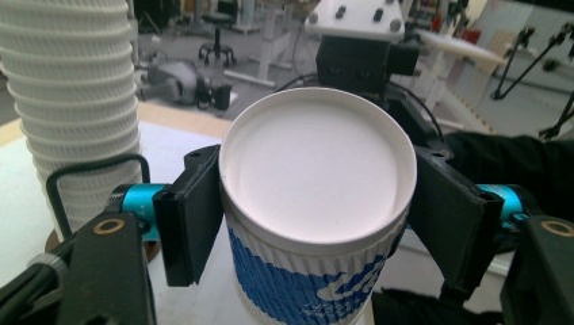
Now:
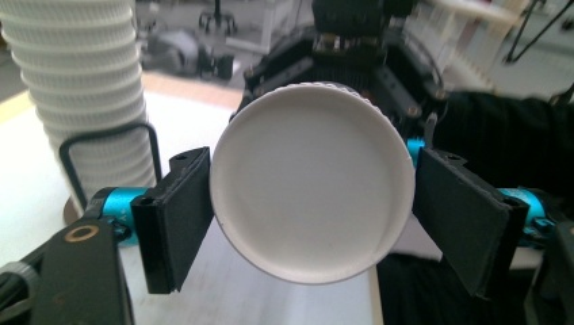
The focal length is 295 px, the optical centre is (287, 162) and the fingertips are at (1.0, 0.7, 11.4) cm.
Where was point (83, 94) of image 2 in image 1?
[76, 125]
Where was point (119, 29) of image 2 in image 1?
[118, 63]
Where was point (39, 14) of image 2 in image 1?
[39, 49]
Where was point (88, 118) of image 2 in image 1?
[80, 150]
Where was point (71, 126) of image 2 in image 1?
[61, 158]
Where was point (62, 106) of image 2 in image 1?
[54, 137]
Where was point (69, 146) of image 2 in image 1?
[57, 178]
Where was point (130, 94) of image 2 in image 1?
[125, 126]
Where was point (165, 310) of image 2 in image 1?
out of view
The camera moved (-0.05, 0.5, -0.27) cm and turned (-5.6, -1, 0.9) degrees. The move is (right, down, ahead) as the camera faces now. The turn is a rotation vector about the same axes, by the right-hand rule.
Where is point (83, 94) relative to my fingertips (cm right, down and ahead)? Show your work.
Same point in image 1: (76, 125)
Lens distortion: small
With the camera's turn undone = (76, 125) rotated by (5.6, 1, -0.9) degrees = (80, 99)
Shift in y = 99 − 94 = 5 px, too small to triangulate
Depth ≈ 20.5 cm
Right of the camera = (x − centre x) × depth / focal length = (83 − 287) × 20.5 / 295 = -14.2 cm
Down from the camera = (y − centre y) × depth / focal length = (94 − 162) × 20.5 / 295 = -4.7 cm
Offset = (right, down, depth) − fingertips = (-14.2, -4.7, 20.5) − (1.0, 0.7, 11.4) = (-15.2, -5.4, 9.1) cm
Would the fingertips close on that exact spot? no
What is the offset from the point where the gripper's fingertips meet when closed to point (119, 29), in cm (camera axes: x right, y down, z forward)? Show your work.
Same point in image 1: (118, 63)
Lens distortion: small
With the camera's turn undone = (118, 63) rotated by (5.6, 1, -0.9) degrees = (117, 34)
Shift in y = 34 − 29 = 5 px, too small to triangulate
Depth ≈ 20.4 cm
Right of the camera = (x − centre x) × depth / focal length = (119 − 287) × 20.4 / 295 = -11.6 cm
Down from the camera = (y − centre y) × depth / focal length = (29 − 162) × 20.4 / 295 = -9.2 cm
Offset = (right, down, depth) − fingertips = (-11.6, -9.2, 20.4) − (1.0, 0.7, 11.4) = (-12.6, -9.9, 9.0) cm
Would the fingertips close on that exact spot? no
